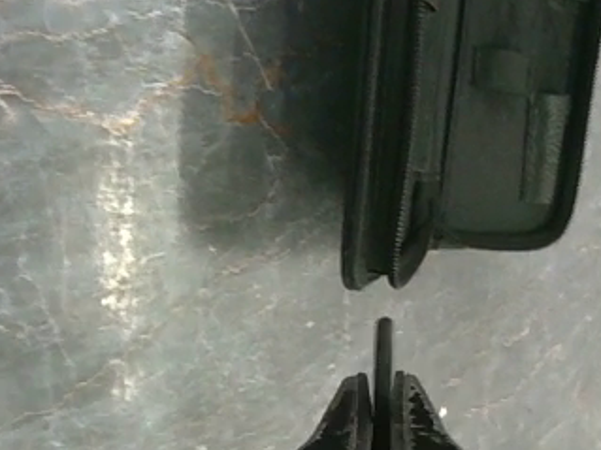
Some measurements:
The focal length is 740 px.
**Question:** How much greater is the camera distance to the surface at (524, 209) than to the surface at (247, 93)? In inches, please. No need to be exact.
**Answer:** approximately 5 inches

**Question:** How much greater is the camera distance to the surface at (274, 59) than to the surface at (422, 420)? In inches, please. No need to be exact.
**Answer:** approximately 6 inches

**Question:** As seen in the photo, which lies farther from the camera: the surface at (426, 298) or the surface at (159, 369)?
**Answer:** the surface at (426, 298)

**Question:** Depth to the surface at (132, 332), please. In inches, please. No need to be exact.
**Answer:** approximately 9 inches

